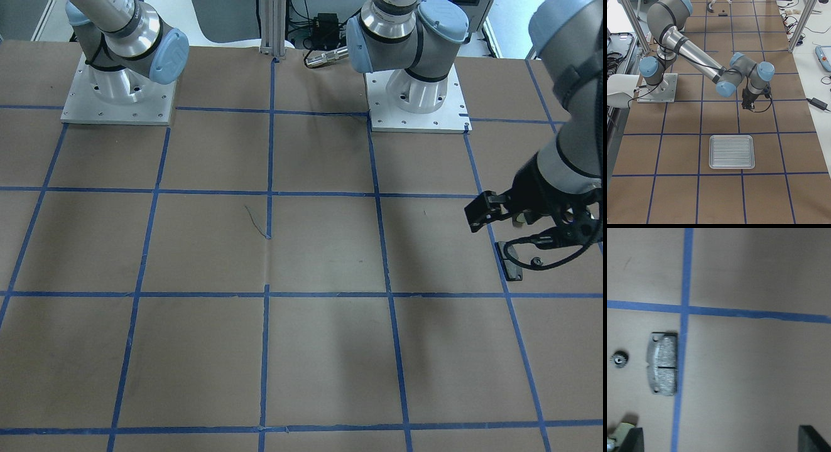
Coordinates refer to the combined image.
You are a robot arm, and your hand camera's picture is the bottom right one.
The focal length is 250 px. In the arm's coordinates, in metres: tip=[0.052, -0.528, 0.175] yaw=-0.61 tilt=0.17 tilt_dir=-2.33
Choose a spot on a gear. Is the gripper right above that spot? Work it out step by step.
Gear: at (620, 358)
Going straight down, the gripper lands at: (713, 347)
Offset right in the picture ~ -0.120 m
Offset up in the picture ~ -0.010 m
Picture right, in the arm's axes = (cos(yaw), sin(yaw)) = (cos(-0.61), sin(-0.61)) = (0.820, -0.573)
Picture up, in the arm's axes = (-sin(yaw), cos(yaw)) = (0.573, 0.820)
Move = offset right * picture right + offset up * picture up = -0.120 * (0.820, -0.573) + (-0.010) * (0.573, 0.820) = (-0.104, 0.061) m
New position = tip + move = (0.052, -0.528) + (-0.104, 0.061) = (-0.052, -0.467) m
Length of the move = sqrt((-0.104)**2 + 0.061**2) = 0.121 m
Lined up (within 0.02 m)? 0.121 >= 0.02, so no
